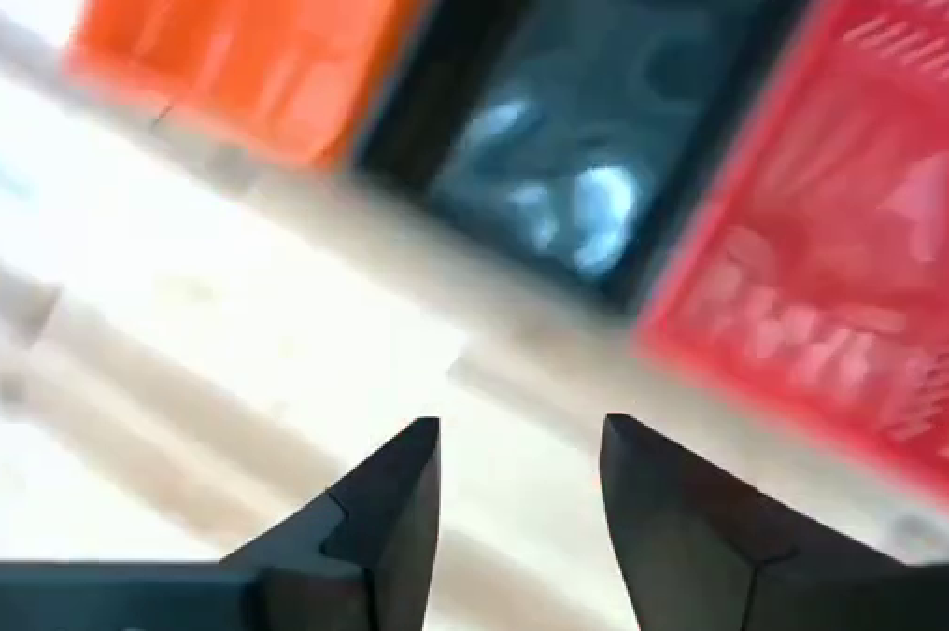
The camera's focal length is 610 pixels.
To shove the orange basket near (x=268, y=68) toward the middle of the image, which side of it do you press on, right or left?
left

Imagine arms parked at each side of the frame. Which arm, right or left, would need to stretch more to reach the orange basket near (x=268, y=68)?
right

